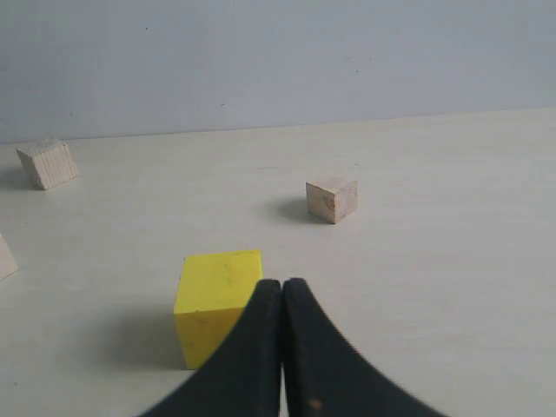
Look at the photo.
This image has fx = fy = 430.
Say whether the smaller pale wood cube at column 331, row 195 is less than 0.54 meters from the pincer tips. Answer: yes
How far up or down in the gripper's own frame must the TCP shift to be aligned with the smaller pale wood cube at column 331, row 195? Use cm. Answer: 8.2 centimeters down
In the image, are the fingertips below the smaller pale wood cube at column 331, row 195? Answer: yes
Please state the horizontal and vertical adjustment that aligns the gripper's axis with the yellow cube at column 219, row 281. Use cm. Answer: 4.1 centimeters to the left, 9.5 centimeters down
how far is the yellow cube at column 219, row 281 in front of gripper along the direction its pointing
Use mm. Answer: roughly 168 millimeters
